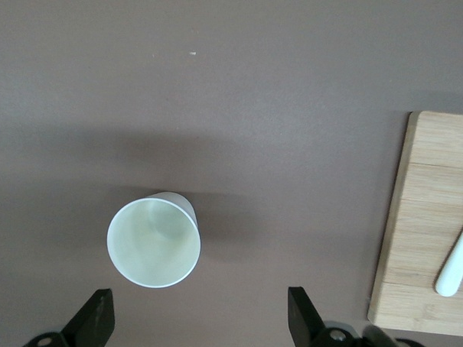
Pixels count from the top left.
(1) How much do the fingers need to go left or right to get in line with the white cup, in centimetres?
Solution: Left 5.4 cm
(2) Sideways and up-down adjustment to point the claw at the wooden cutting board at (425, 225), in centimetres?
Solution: Right 22.7 cm and up 0.1 cm
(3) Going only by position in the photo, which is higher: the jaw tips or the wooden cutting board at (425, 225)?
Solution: The wooden cutting board at (425, 225)
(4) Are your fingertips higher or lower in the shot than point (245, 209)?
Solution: Lower
